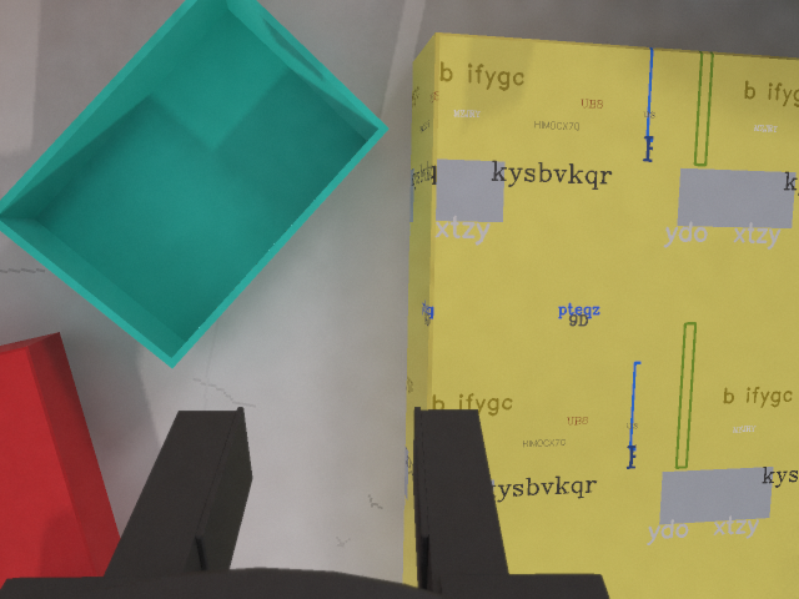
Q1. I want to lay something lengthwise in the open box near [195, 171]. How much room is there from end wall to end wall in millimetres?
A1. 65 millimetres.

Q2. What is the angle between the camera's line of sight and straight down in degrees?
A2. 11°.

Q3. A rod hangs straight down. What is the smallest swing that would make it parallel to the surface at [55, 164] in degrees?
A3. 1°.

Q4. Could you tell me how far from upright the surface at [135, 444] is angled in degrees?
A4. 90°.

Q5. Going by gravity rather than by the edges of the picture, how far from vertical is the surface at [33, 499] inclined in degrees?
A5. 90°.

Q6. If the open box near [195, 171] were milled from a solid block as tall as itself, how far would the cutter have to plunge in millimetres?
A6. 20 millimetres.

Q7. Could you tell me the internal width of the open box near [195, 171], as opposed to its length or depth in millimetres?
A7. 43 millimetres.

